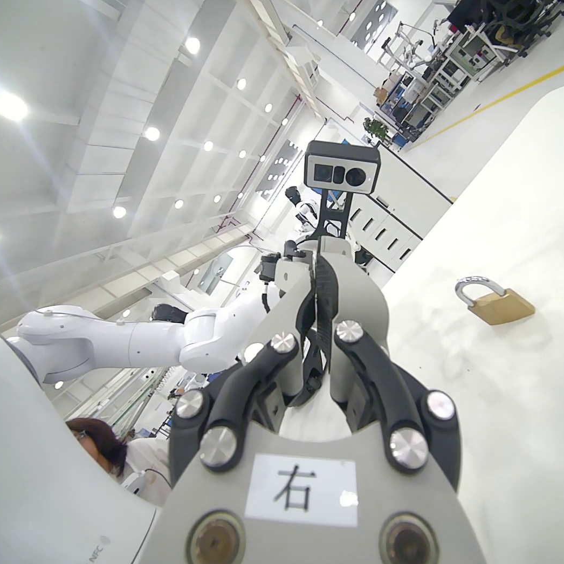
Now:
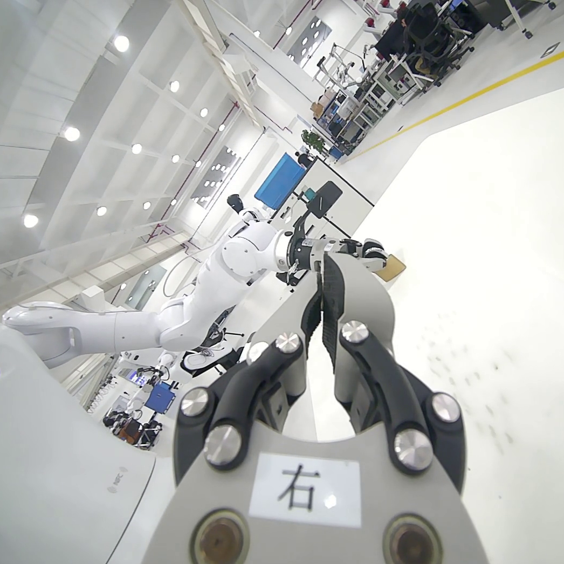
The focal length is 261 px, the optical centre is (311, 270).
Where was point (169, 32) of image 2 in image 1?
[232, 27]
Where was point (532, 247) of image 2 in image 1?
out of view
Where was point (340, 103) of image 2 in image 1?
[406, 86]
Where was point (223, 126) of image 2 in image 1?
[286, 120]
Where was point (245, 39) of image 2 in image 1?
[308, 29]
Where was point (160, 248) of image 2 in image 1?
[228, 238]
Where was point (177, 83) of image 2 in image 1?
[243, 81]
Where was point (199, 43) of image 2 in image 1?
[264, 38]
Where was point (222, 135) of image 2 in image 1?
[285, 129]
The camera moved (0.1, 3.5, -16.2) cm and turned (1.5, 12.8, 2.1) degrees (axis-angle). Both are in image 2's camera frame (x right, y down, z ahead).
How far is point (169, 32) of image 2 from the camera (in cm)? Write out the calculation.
Same point in image 1: (232, 27)
Lens distortion: too large to triangulate
Estimated depth: about 339.3 cm
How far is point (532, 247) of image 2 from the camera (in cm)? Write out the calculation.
Same point in image 1: out of view, so can't triangulate
Estimated depth: about 23.6 cm
